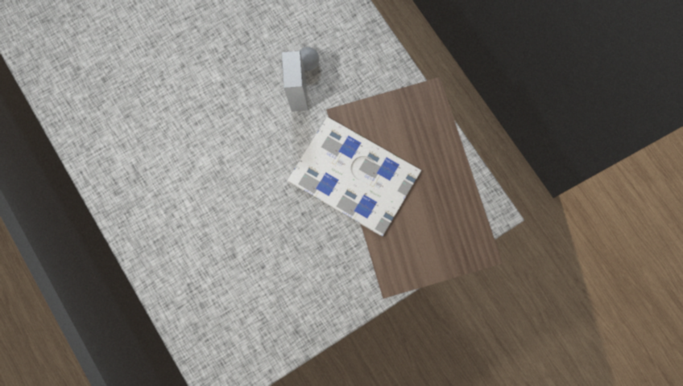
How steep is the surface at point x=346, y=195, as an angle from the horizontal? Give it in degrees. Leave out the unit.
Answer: 0
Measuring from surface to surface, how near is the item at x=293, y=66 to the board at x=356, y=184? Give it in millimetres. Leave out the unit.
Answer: 38
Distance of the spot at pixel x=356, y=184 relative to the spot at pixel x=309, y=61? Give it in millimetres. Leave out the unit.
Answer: 239
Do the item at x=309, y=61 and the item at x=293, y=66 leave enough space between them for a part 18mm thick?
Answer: no
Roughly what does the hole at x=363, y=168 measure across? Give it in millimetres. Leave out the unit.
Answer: 46
